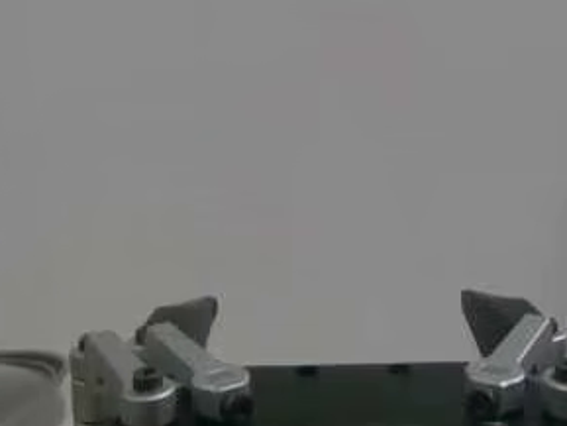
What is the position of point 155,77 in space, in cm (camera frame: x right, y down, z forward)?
(-12.4, -13.3, 63.6)

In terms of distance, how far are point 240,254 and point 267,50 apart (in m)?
0.204

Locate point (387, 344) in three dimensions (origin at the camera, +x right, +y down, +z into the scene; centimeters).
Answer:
(10.4, 12.9, 64.7)

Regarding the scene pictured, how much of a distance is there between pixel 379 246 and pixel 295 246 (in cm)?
8.5

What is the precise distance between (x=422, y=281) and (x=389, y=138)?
148 millimetres

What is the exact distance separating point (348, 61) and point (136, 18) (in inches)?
8.43

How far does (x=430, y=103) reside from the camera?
2.133 ft

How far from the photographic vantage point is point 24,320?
24.89 inches

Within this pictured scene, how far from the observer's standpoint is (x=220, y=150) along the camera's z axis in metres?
0.639

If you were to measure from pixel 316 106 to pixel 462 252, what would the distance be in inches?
8.19

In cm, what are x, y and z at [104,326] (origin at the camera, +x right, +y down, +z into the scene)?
(-16.9, 10.7, 63.5)

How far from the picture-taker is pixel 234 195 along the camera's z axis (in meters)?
0.640

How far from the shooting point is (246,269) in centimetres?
64.1

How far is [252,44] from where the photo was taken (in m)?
0.640

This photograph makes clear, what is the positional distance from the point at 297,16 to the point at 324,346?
329 mm

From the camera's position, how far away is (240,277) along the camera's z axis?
64.1 centimetres

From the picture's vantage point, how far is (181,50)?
637 millimetres

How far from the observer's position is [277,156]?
64.2cm
